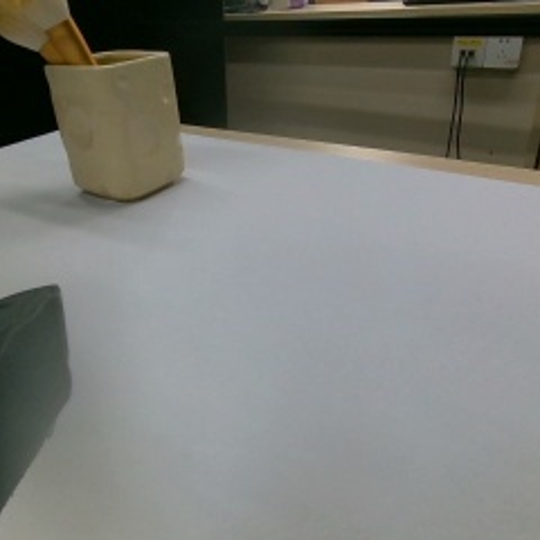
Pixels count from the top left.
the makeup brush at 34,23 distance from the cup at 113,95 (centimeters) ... 8
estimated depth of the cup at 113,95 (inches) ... 14
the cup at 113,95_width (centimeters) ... 10
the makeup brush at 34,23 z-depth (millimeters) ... 359
